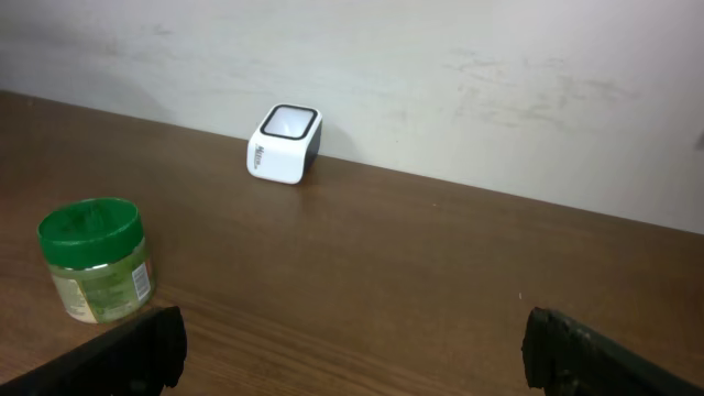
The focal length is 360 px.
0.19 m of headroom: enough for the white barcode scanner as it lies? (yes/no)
Yes
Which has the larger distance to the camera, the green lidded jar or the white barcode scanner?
The white barcode scanner
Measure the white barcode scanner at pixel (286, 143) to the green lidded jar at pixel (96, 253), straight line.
0.307 m
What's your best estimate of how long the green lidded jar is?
0.101 m
